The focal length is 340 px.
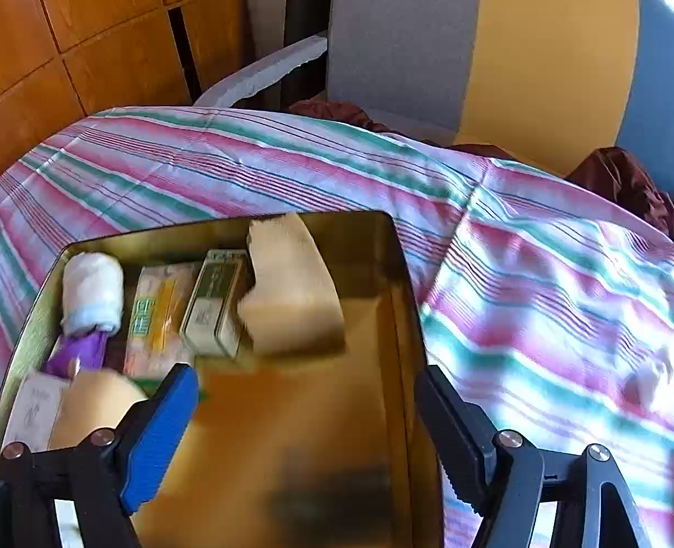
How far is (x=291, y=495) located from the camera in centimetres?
16.3

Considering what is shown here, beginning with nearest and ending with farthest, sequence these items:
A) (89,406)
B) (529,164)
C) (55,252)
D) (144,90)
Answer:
(89,406)
(55,252)
(529,164)
(144,90)

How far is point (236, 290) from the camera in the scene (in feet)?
0.693

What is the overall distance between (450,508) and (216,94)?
0.672m

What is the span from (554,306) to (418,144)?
25.0cm

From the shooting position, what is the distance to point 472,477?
6.9cm

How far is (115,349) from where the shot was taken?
0.212m

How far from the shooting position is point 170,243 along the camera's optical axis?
9.24 inches

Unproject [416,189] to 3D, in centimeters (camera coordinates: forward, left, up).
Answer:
(31.3, -7.7, 8.1)

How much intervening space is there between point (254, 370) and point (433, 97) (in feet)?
2.482

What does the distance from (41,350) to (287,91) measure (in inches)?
36.16

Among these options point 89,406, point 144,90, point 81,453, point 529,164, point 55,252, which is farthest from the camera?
point 144,90

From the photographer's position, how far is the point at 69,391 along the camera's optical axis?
0.144 m

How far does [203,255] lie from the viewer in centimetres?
24.4

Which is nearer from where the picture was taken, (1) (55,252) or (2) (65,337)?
(2) (65,337)

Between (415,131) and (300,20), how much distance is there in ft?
1.576

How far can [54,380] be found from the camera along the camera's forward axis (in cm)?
14.9

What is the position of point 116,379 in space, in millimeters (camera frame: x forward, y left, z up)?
(154, 122, -60)

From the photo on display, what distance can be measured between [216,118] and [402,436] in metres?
0.430

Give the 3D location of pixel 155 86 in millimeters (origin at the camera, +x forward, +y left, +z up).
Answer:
(829, 548, 589)

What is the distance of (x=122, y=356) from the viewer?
210 mm

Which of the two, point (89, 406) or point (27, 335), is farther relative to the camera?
point (27, 335)

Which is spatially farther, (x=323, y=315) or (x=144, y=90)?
(x=144, y=90)
